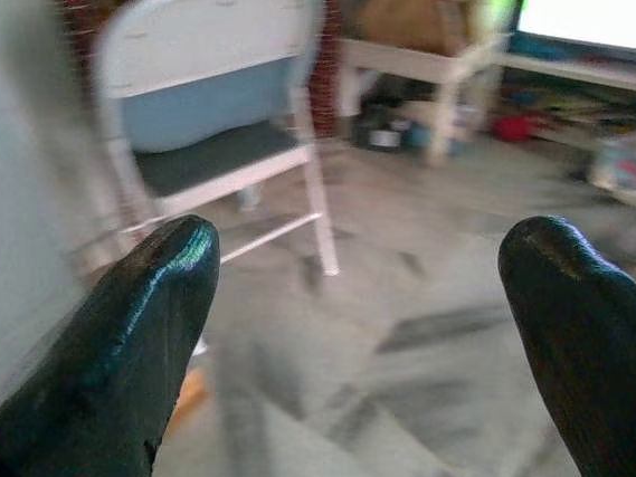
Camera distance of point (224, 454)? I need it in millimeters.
861mm
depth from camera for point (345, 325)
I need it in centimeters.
108.2cm
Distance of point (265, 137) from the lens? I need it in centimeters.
99.6cm
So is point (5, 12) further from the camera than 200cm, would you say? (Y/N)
N
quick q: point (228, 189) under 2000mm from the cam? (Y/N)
Y
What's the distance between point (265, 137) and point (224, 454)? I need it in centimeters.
64.4cm
